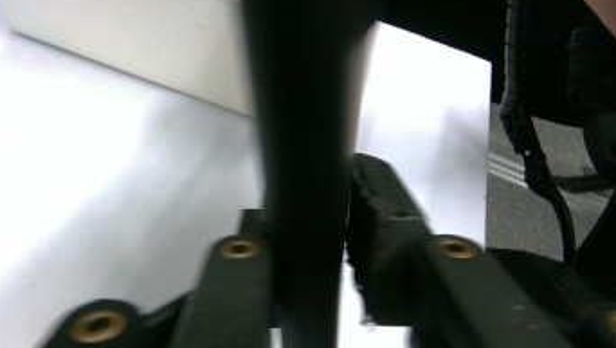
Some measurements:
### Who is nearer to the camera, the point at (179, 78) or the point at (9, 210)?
I'd say the point at (9, 210).

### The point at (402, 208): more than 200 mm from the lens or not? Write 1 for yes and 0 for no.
0

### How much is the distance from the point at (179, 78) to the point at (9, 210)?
About 139 mm apart.

